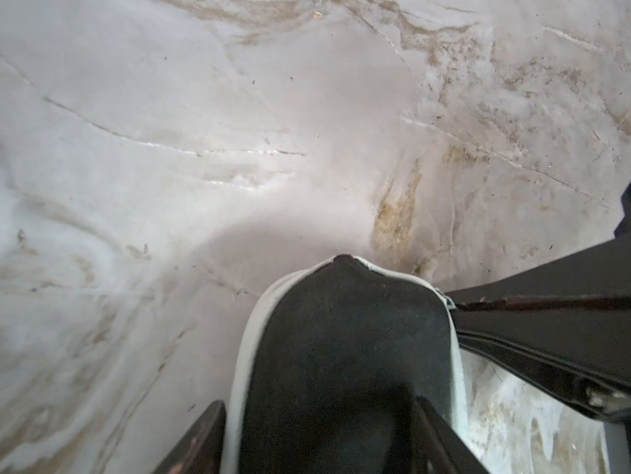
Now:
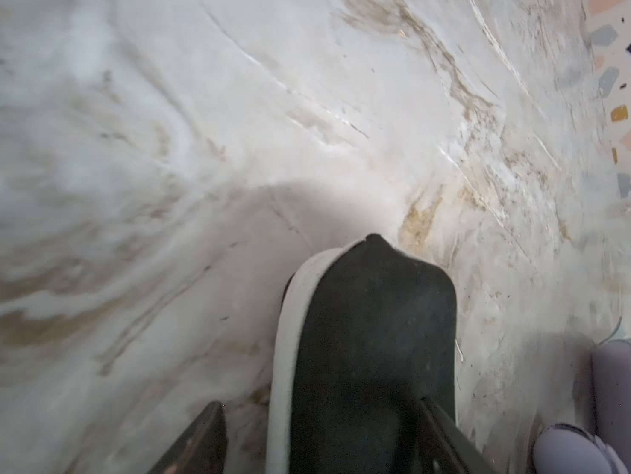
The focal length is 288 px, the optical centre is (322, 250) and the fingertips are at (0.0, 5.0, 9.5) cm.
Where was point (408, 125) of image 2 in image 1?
[352, 114]
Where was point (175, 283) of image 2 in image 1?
[134, 393]
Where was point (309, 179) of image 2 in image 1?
[246, 232]
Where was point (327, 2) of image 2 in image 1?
[216, 36]
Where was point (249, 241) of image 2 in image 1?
[197, 324]
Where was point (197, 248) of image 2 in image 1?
[147, 352]
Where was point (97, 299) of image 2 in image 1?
[69, 433]
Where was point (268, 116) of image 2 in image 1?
[183, 191]
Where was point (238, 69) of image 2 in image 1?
[139, 161]
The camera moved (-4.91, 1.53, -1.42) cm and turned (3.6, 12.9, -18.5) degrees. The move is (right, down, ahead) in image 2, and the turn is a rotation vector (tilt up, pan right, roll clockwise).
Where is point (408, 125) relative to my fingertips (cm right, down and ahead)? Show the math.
Same point in image 1: (352, 114)
Lens distortion: small
With the camera's turn undone = (352, 114) rotated by (-3.6, -12.9, 18.5) degrees = (325, 143)
Disparity in x = 325 - 408 = -83 px
Pixels from centre = 325 - 322 = 3 px
Depth = (focal length · move right - pixels from centre · move ahead) / disparity = (288 · (-4.91) - 3 · (-1.42)) / (-83) = (-1414.08 - (-4.26)) / (-83) = -1409.82 / (-83) = 17.0 cm
Right of the camera ≈ 5.1 cm
Down from the camera ≈ -7.0 cm
From the fingertips = (right, down, depth) - fingertips = (5.1, -7.0, 17.0) - (0.0, 5.0, 9.5) = (5.1, -12.0, 7.5) cm
Between the fingers? no
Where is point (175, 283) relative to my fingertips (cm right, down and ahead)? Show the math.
Same point in image 1: (134, 393)
Lens distortion: small
With the camera's turn undone = (134, 393) rotated by (-3.6, -12.9, 18.5) degrees = (-38, 354)
Disparity in x = -38 - 175 = -213 px
Pixels from centre = -38 - 322 = -360 px
Depth = (focal length · move right - pixels from centre · move ahead) / disparity = (288 · (-4.91) - (-360) · (-1.42)) / (-213) = (-1414.08 - 511.2) / (-213) = -1925.28 / (-213) = 9.0 cm
Right of the camera = (x - centre x) · depth / focal length = (175 - 322) · 9.0 / 288 = -4.6 cm
Down from the camera = (y - centre y) · depth / focal length = (283 - 250) · 9.0 / 288 = 1.0 cm
From the fingertips = (right, down, depth) - fingertips = (-4.6, 1.0, 9.0) - (0.0, 5.0, 9.5) = (-4.6, -4.0, -0.5) cm
Between the fingers? no
